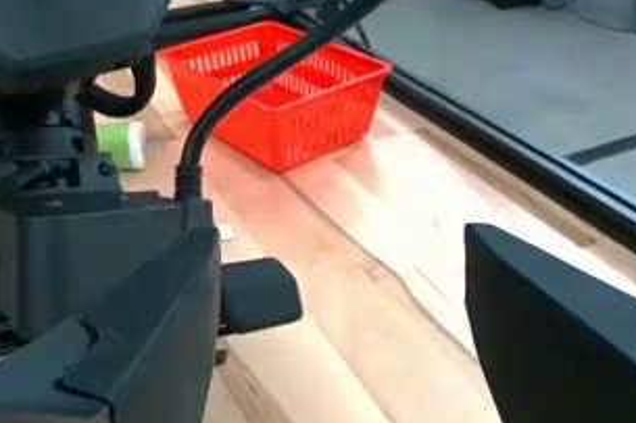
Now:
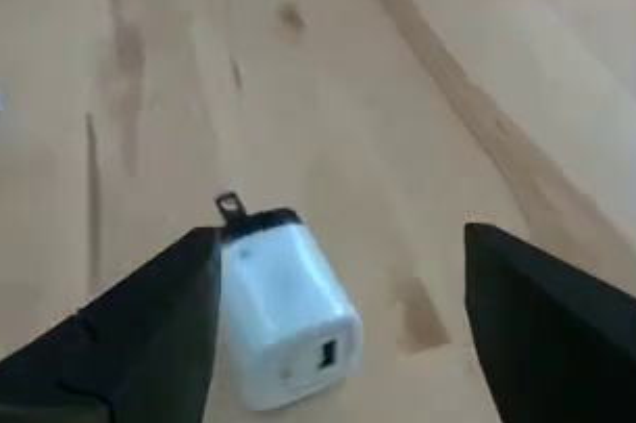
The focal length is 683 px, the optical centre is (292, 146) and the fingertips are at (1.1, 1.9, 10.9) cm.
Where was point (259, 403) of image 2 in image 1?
out of view
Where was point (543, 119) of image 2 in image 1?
[280, 380]
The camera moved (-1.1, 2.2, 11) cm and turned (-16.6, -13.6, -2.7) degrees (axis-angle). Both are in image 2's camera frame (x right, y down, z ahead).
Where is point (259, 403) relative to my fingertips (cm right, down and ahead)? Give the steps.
Match in image 1: out of view, so can't triangulate
Depth ≈ 15.3 cm
Right of the camera = (x - centre x) * depth / focal length = (259 - 292) * 15.3 / 683 = -0.7 cm
Down from the camera = (y - centre y) * depth / focal length = (403 - 146) * 15.3 / 683 = 5.8 cm
From the fingertips = (right, down, depth) - fingertips = (-0.7, 5.8, 15.3) - (1.1, 1.9, 10.9) = (-1.8, 3.9, 4.4) cm
If I closed now, would that point be between the fingertips? no
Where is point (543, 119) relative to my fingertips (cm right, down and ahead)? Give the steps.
Match in image 1: (280, 380)
Lens distortion: small
With the camera's turn undone = (280, 380) rotated by (16.6, 13.6, 2.7) degrees = (436, 179)
Parallax in x = 436 - 543 = -107 px
Pixels from centre = 436 - 292 = 144 px
Depth = (focal length * move right - pixels from centre * move ahead) / parallax = (683 * (-1.1) - 144 * 11) / (-107) = (-751.3 - 1584) / (-107) = -2335.3 / (-107) = 21.8 cm
Right of the camera = (x - centre x) * depth / focal length = (543 - 292) * 21.8 / 683 = 8.0 cm
Down from the camera = (y - centre y) * depth / focal length = (119 - 146) * 21.8 / 683 = -0.9 cm
From the fingertips = (right, down, depth) - fingertips = (8.0, -0.9, 21.8) - (1.1, 1.9, 10.9) = (6.9, -2.8, 10.9) cm
If I closed now, would that point be between the fingertips? no
